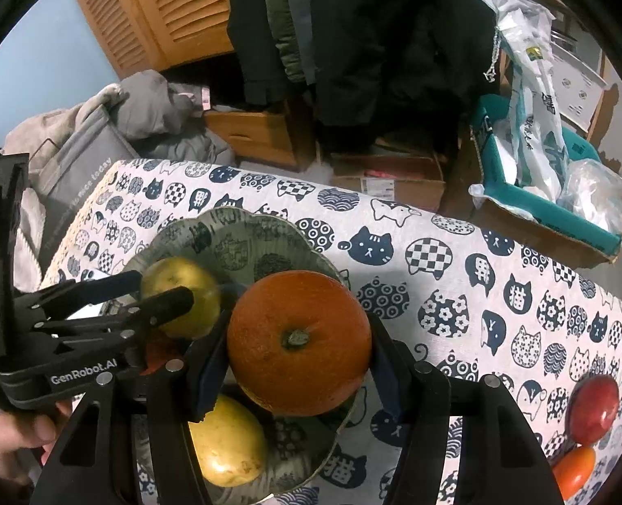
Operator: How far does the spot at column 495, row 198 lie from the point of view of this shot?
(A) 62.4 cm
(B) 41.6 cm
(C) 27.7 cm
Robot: (C)
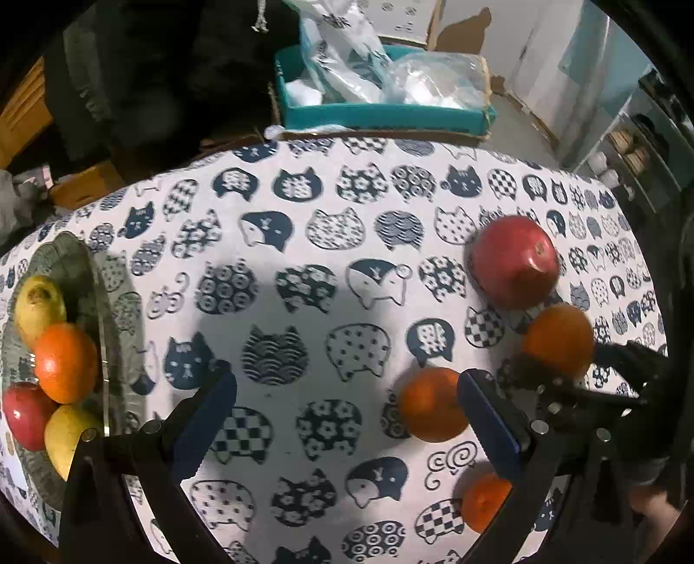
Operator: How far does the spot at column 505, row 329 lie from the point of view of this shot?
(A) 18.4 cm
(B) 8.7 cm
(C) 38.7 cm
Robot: (A)
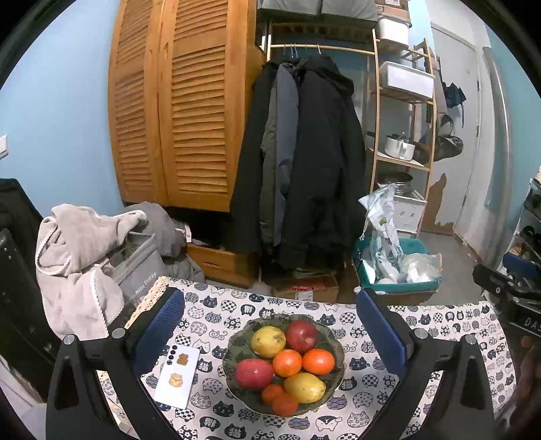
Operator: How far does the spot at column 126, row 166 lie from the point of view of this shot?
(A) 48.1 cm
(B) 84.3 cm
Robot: (B)
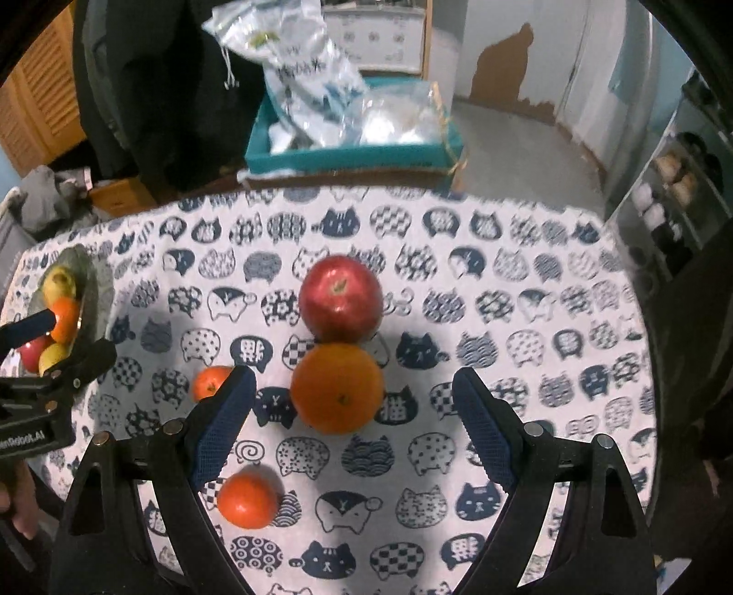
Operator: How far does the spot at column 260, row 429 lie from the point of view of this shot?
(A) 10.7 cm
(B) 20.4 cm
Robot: (B)
